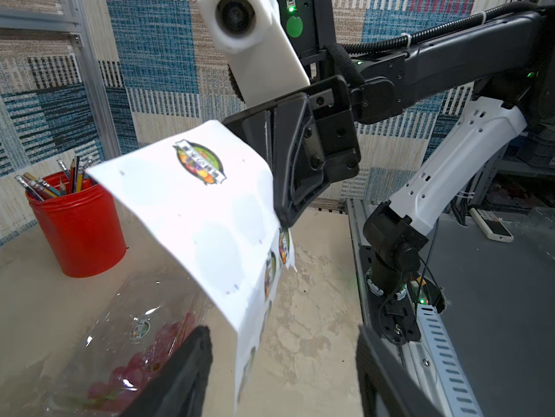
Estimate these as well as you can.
What's the approach-axis offset to the sticker sheet at (192, 183) from the fingertips?
Answer: 0.012 m
How much do the fingers need to go left or right to get in line with the sticker sheet at (192, 183)?
(A) 0.030 m to the left
(B) 0.030 m to the right
Answer: A
In the wrist camera's image, what's the vertical gap between the sticker sheet at (192, 183) and the gripper's pointing direction?
(A) 0.055 m up
(B) 0.055 m down
Answer: A
